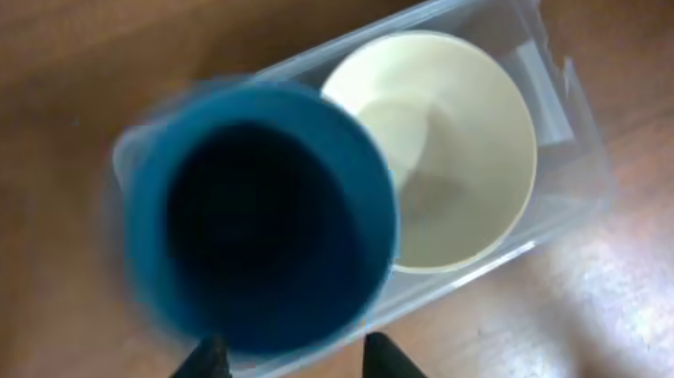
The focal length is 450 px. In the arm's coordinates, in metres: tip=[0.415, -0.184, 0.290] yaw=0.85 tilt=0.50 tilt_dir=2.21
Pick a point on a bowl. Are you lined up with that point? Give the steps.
Bowl: pixel (452, 142)
Spot straight below the gripper: (261, 247)
Offset right in the picture ≈ 0.158 m
Offset up in the picture ≈ 0.090 m
Picture right, in the arm's axes = (cos(yaw), sin(yaw)) = (cos(0.85), sin(0.85)) = (0.660, 0.751)
Picture up, in the arm's axes = (-sin(yaw), cos(yaw)) = (-0.751, 0.660)
Move = offset right × picture right + offset up × picture up = 0.158 × (0.660, 0.751) + 0.090 × (-0.751, 0.660) = (0.037, 0.178) m
Goal = tip + move = (0.415, -0.184) + (0.037, 0.178) = (0.452, -0.006) m
Distance to move = √(0.037² + 0.178²) = 0.182 m
Lined up (within 0.02 m)? 0.182 ≥ 0.02, so no
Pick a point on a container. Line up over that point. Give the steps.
Container: pixel (550, 73)
Spot straight below the gripper: (261, 247)
Offset right in the picture ≈ 0.212 m
Offset up in the picture ≈ 0.136 m
Picture right, in the arm's axes = (cos(yaw), sin(yaw)) = (cos(0.85), sin(0.85)) = (0.660, 0.751)
Picture up, in the arm's axes = (-sin(yaw), cos(yaw)) = (-0.751, 0.660)
Move = offset right × picture right + offset up × picture up = 0.212 × (0.660, 0.751) + 0.136 × (-0.751, 0.660) = (0.038, 0.249) m
Goal = tip + move = (0.415, -0.184) + (0.038, 0.249) = (0.453, 0.065) m
Distance to move = √(0.038² + 0.249²) = 0.252 m
Lined up already (within 0.02 m)? 0.252 ≥ 0.02, so no
